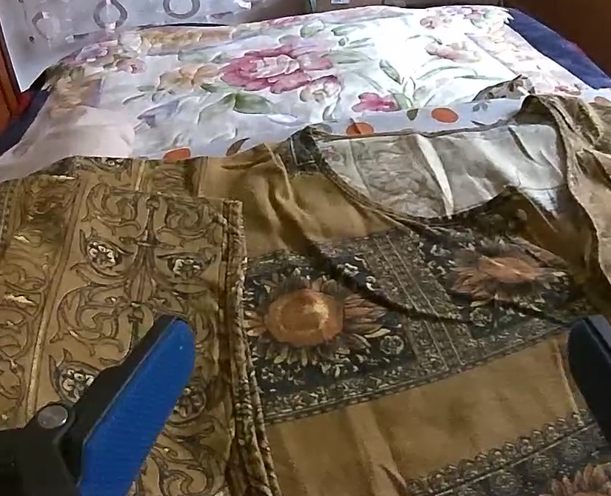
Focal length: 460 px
d(the point at (492, 190), the point at (127, 463)) (cm)	24.1
the point at (421, 335) camera distance (cm)	19.1
the point at (181, 4)–the point at (504, 266) distance (cm)	189.0
the point at (584, 118)/the point at (181, 4) farther from lens	point at (181, 4)
